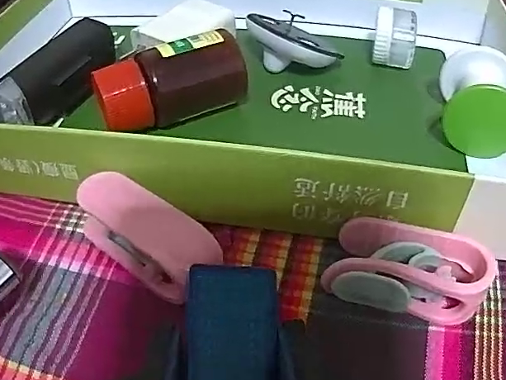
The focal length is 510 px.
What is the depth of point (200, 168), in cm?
14.7
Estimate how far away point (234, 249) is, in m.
0.160
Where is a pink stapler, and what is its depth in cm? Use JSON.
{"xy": [132, 225], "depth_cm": 14.2}
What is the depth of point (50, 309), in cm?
14.9
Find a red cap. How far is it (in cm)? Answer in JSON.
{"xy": [123, 95], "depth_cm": 17.6}
